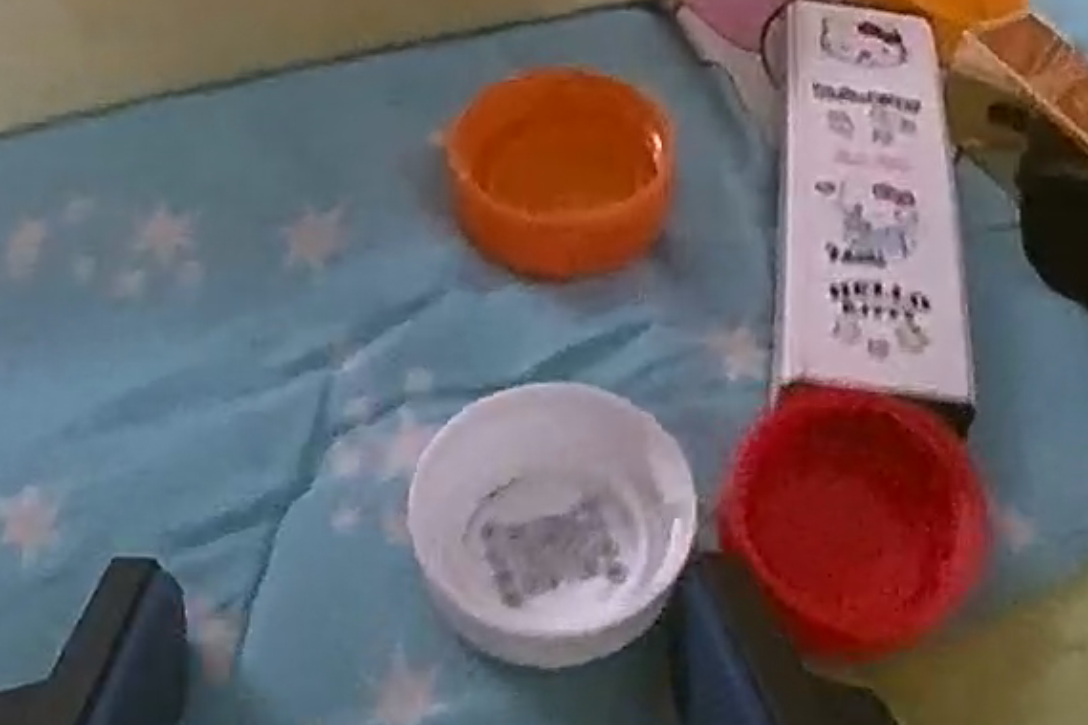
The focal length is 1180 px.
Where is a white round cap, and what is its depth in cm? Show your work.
Location: (547, 509)
Edges: (425, 578), (688, 463)
Size in the image = sqrt((688 - 425)^2 + (578 - 463)^2) = 287 px
True size: about 3.1 cm
Distance = focal length * true size / size in the image = 1180 * 3.1 / 287 = 12.7 cm
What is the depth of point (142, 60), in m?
0.175
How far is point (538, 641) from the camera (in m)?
0.114
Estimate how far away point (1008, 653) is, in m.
0.118
